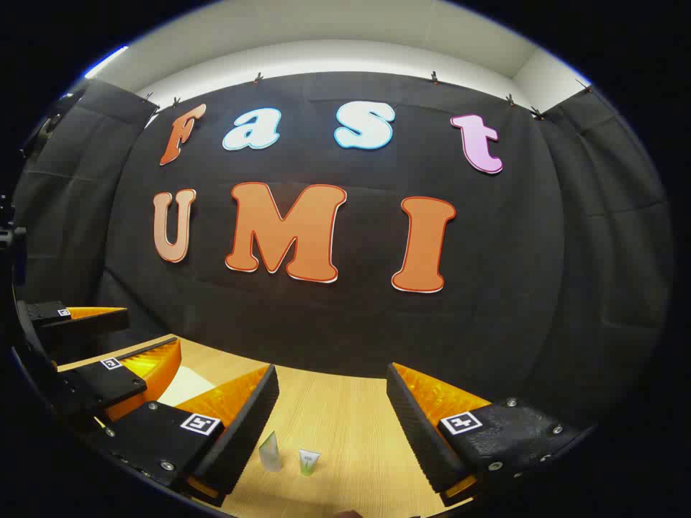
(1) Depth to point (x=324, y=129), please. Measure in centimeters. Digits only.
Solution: 63.8
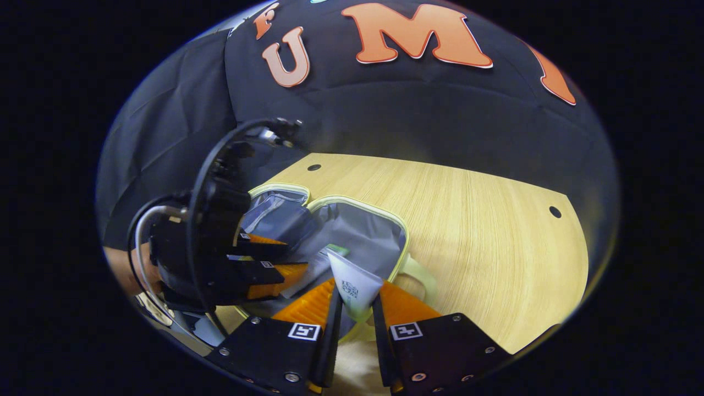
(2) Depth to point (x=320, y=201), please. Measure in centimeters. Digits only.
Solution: 34.9
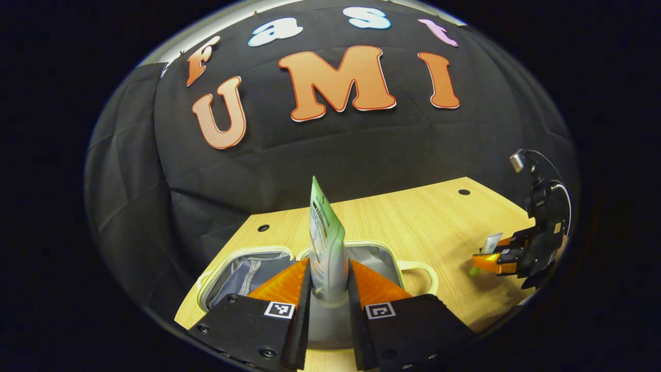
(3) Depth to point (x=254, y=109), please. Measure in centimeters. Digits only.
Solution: 19.0
